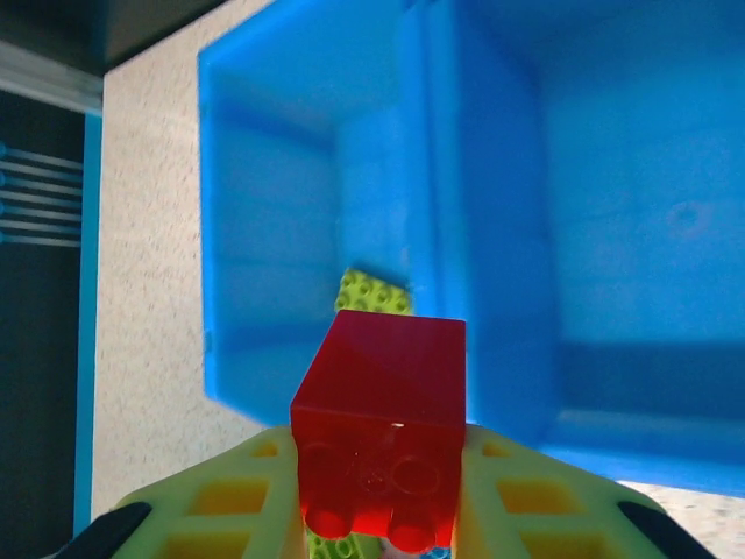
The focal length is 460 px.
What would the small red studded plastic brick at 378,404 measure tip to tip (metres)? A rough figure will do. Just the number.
0.05
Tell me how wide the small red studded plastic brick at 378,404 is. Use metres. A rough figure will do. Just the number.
0.03
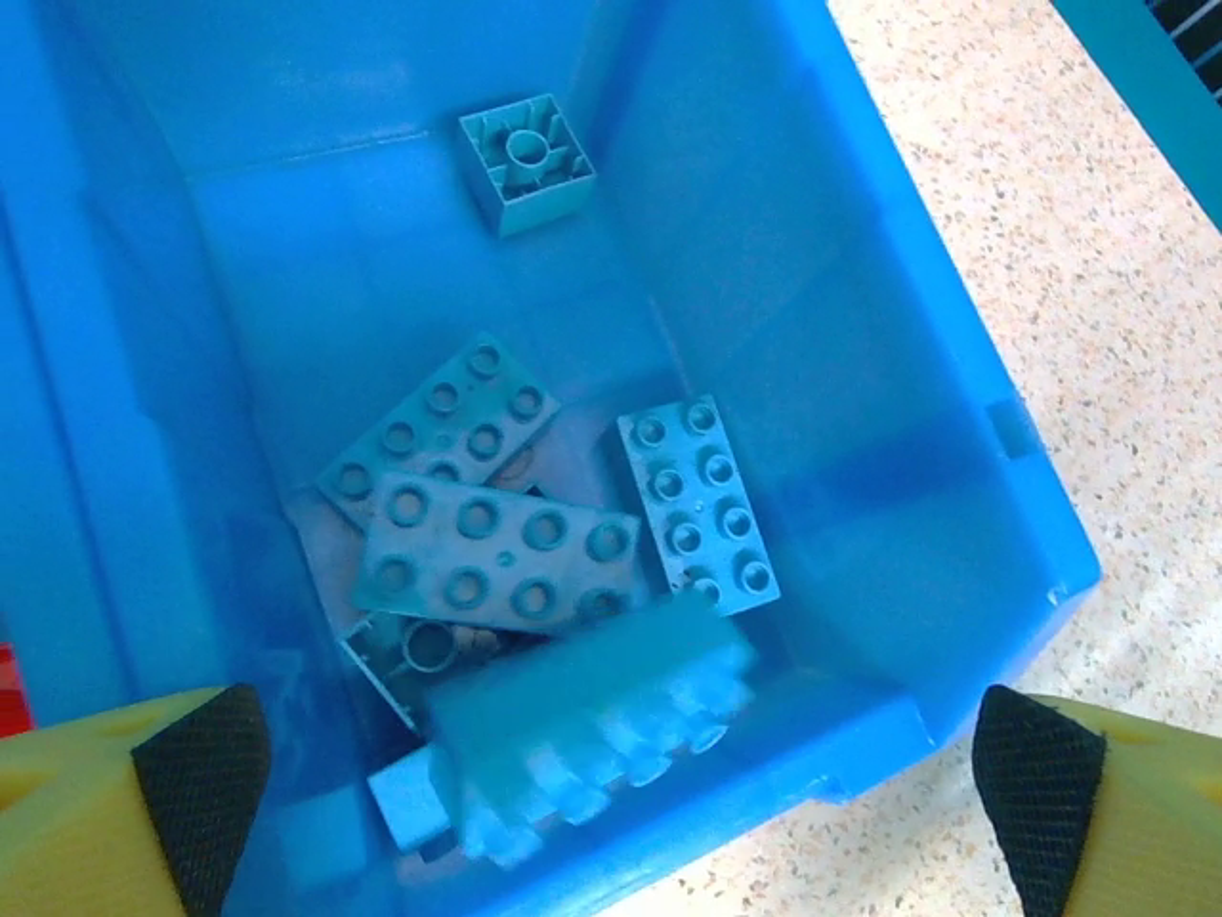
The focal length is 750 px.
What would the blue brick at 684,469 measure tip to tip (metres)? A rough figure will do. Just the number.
0.06
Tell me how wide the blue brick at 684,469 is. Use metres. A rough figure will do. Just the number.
0.03
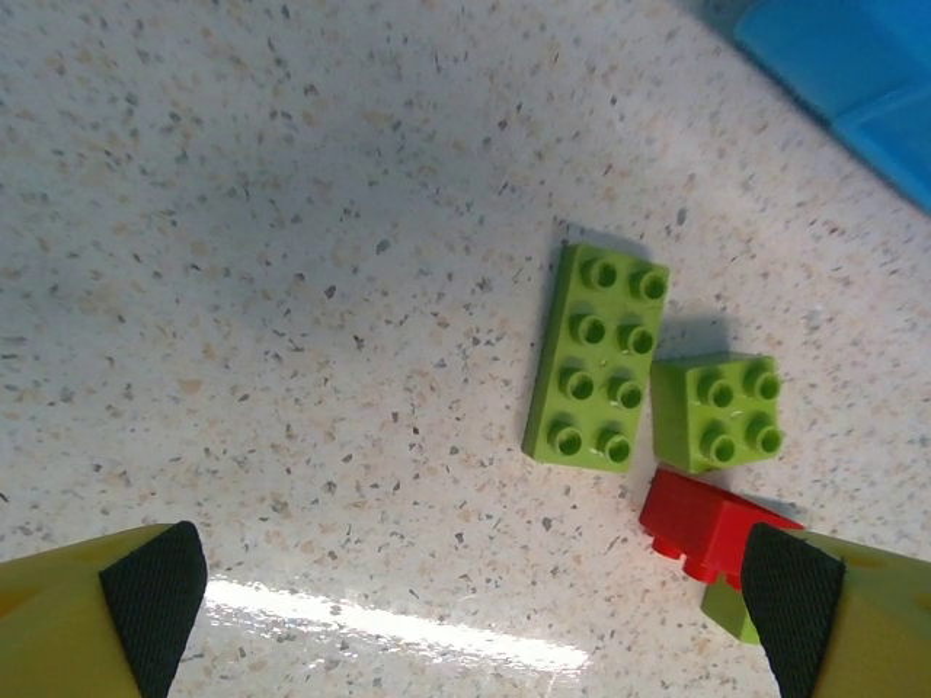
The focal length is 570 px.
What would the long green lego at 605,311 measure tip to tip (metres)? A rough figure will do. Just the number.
0.06
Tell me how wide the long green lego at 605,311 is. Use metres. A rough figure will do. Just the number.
0.03
